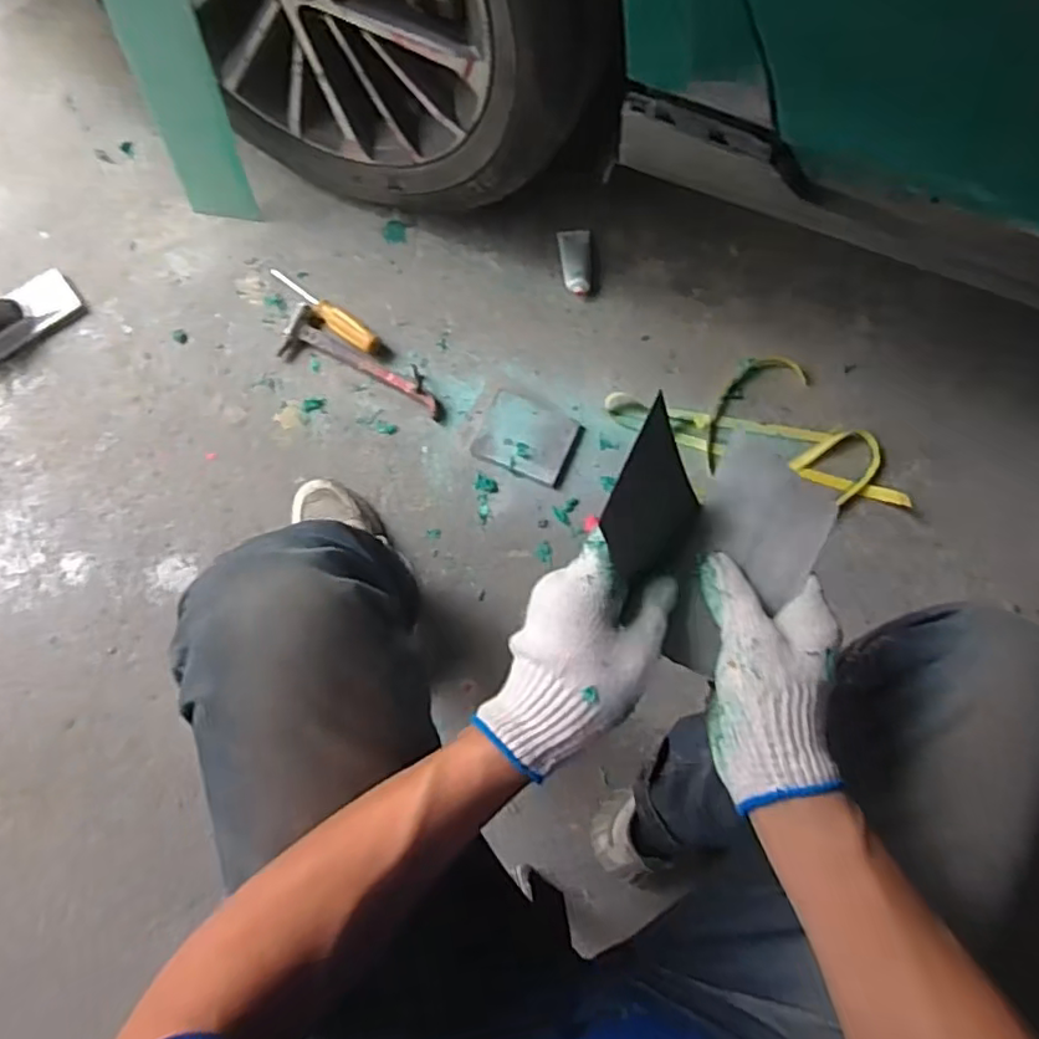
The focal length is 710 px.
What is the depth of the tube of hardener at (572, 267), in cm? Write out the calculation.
Edges: (574, 230), (578, 296)
Physical size parallel to the image plane ~ 9.2 cm
Apparent size = sqrt((578 - 574)**2 + (296 - 230)**2) = 66 px
Depth = focal length * physical size / apparent size = 710 * 9.2 / 66 = 99.0 cm
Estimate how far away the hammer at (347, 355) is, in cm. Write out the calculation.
Edges: (281, 343), (444, 409)
Physical size parallel to the image plane ~ 22.8 cm
Apparent size = sqrt((444 - 281)**2 + (409 - 343)**2) = 176 px
Depth = focal length * physical size / apparent size = 710 * 22.8 / 176 = 92.0 cm
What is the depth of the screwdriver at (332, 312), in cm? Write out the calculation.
Edges: (270, 273), (383, 345)
Physical size parallel to the image plane ~ 18.2 cm
Apparent size = sqrt((383 - 270)**2 + (345 - 273)**2) = 134 px
Depth = focal length * physical size / apparent size = 710 * 18.2 / 134 = 96.4 cm
